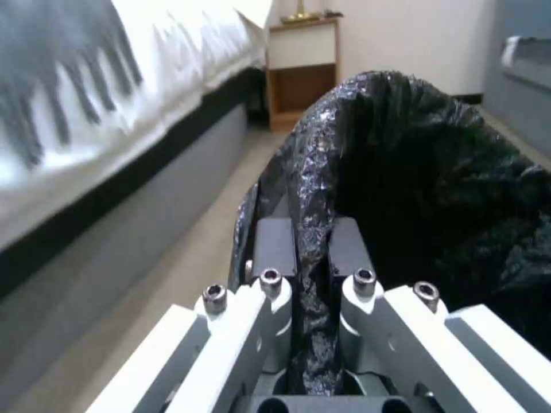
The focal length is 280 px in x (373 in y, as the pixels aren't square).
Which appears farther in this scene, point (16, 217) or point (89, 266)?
point (89, 266)

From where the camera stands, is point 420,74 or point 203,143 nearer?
point 203,143

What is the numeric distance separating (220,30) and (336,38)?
26.10 inches

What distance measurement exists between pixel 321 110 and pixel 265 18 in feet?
4.26

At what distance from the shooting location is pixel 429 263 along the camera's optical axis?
0.695ft

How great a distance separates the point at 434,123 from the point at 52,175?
0.54 meters

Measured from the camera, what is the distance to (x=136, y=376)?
0.07 meters

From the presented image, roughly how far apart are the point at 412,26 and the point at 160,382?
1.96 m

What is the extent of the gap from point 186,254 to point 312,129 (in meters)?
0.79

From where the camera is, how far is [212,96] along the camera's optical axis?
1083 mm

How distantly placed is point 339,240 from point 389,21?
6.151ft

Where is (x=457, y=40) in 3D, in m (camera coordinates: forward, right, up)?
(1.606, 1.030, 0.733)

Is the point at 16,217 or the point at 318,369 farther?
the point at 16,217

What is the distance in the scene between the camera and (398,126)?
165 millimetres

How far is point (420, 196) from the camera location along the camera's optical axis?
194 mm

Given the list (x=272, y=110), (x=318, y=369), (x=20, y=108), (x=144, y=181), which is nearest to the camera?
(x=318, y=369)

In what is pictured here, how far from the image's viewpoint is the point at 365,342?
8.6cm

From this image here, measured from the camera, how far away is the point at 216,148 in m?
1.12

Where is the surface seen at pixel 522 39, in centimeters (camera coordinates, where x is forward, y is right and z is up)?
(117.6, 102.6, 53.9)

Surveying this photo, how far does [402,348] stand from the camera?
2.81 inches

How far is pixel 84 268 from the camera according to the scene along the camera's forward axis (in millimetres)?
624

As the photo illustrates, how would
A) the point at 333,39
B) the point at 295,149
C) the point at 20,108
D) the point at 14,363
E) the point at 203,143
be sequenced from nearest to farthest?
1. the point at 295,149
2. the point at 20,108
3. the point at 14,363
4. the point at 203,143
5. the point at 333,39

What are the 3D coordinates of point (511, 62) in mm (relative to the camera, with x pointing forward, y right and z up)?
(1256, 1047, 500)
